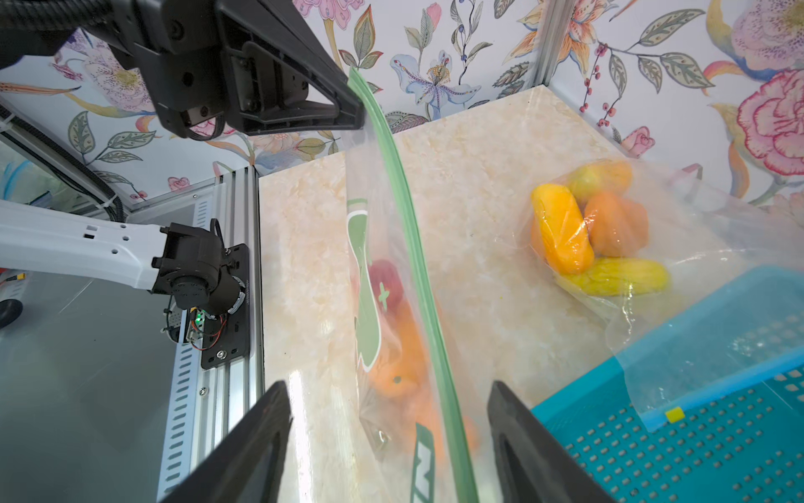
(1) How far should I advance the hand so its fingertips are level with the orange mango @ column 615, row 217?
Solution: Approx. 23.4cm
(2) Say whether the arm needs to shift left or right to align with the orange mango @ column 615, row 217.
Solution: Right
